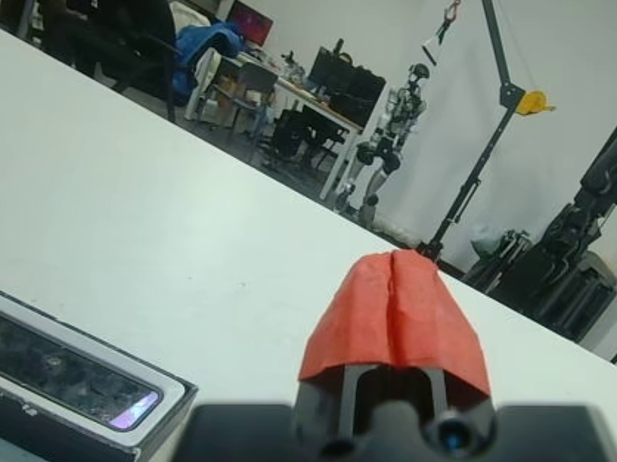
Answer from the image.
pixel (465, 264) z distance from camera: 3113 mm.
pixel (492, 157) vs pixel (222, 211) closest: Pixel (222, 211).
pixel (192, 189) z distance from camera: 510 mm.
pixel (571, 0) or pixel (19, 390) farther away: Pixel (571, 0).
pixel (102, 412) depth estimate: 172 mm.
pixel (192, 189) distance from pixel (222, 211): 48 mm.
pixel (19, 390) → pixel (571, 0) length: 3487 mm.
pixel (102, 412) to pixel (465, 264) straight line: 3190 mm.
